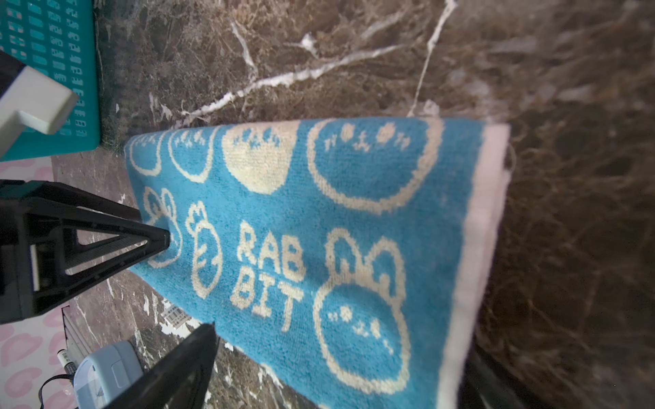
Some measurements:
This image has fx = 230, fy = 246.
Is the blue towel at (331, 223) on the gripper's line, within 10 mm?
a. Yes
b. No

b.

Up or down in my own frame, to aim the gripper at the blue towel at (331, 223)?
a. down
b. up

b.

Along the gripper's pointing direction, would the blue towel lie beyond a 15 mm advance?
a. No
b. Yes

b.

